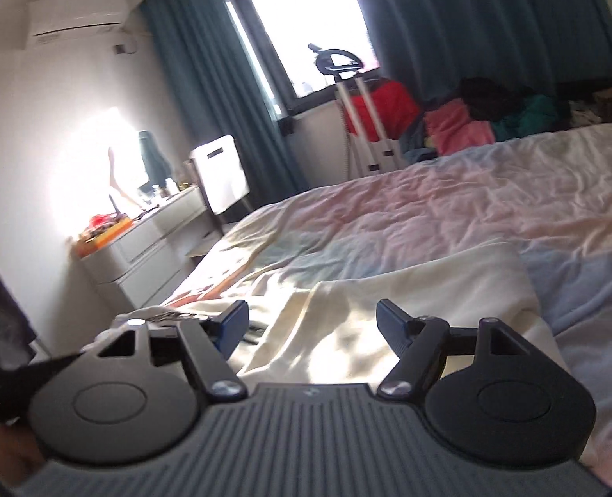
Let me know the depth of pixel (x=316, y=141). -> Maybe 181.8 cm.
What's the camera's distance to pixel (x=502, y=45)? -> Roughly 99.2 cm.
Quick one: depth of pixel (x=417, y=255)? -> It's 40.3 cm away.
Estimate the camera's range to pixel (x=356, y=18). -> Looks like 131.4 cm.
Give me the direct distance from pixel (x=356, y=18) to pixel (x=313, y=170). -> It's about 107.5 cm.
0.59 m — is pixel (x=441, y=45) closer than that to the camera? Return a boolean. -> false
